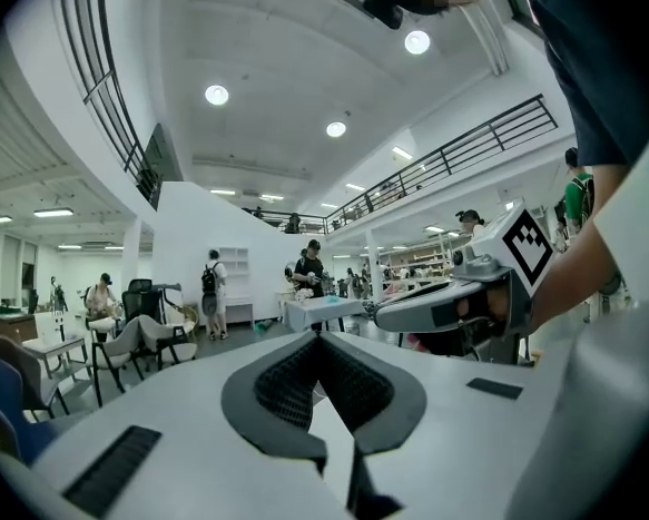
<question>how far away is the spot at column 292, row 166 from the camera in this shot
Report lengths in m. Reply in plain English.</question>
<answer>About 6.88 meters from the camera.</answer>
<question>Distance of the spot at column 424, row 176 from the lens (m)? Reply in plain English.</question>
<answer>Looks like 4.16 meters.</answer>
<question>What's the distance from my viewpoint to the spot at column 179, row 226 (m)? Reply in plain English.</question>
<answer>It's 3.24 meters away.</answer>
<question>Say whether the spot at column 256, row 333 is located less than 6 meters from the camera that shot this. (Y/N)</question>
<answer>Y.</answer>
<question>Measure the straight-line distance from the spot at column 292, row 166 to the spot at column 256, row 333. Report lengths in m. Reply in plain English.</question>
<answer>Around 6.86 meters, point to point.</answer>
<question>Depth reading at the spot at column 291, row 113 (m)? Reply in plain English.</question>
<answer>Looks like 4.18 meters.</answer>
